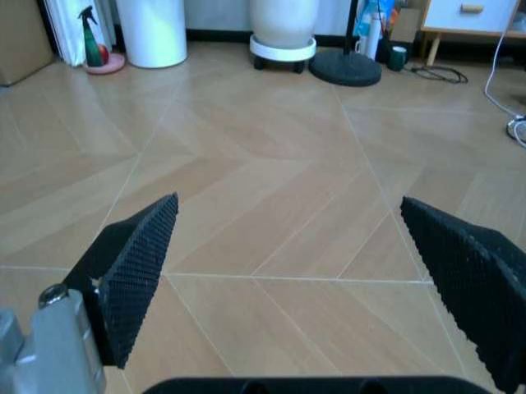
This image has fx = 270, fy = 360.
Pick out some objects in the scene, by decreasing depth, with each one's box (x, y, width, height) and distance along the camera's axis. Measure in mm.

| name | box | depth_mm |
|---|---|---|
| white bottle | [365, 13, 16, 48] | 1628 |
| black cable | [406, 66, 62, 19] | 1613 |
| cardboard box | [390, 8, 32, 35] | 1583 |
| dark green mug | [388, 46, 19, 25] | 1571 |
| black round stand base | [309, 49, 72, 38] | 1482 |
| pink round tray | [83, 53, 42, 22] | 1473 |
| white wheeled plant stand | [250, 34, 66, 40] | 1467 |
| white cylindrical bin | [117, 0, 70, 68] | 1419 |
| green spray bottle | [78, 6, 26, 60] | 1392 |

